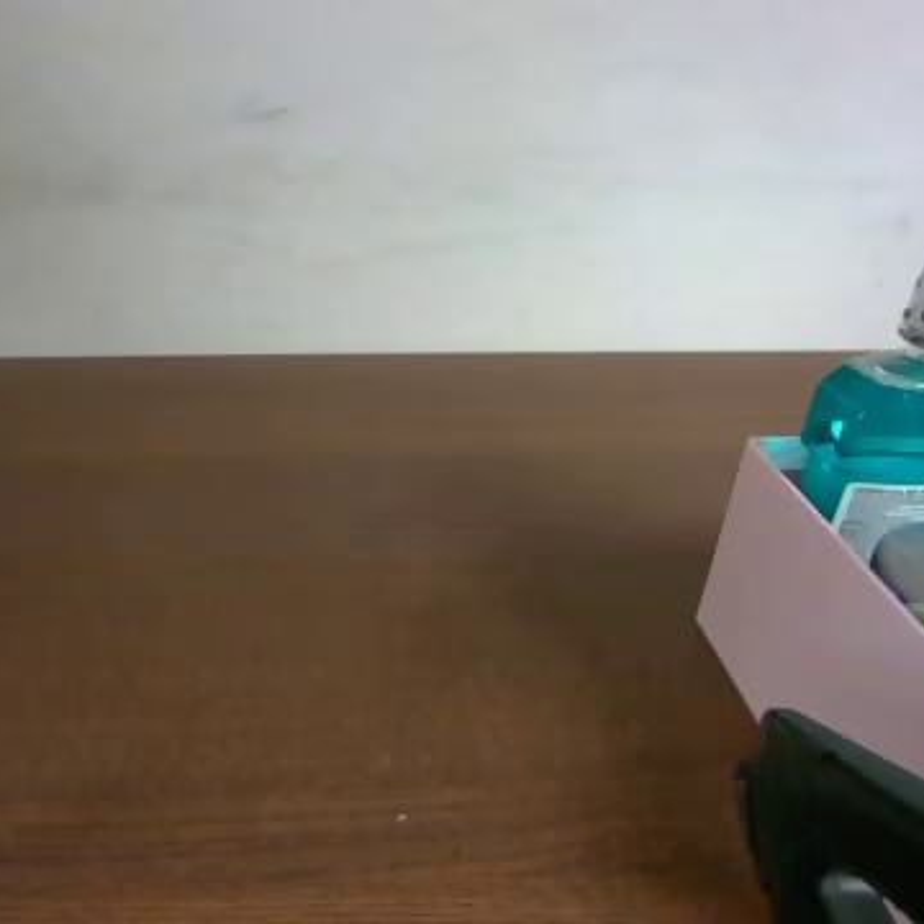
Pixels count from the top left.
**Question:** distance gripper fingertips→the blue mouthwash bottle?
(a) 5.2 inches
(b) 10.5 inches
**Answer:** (b) 10.5 inches

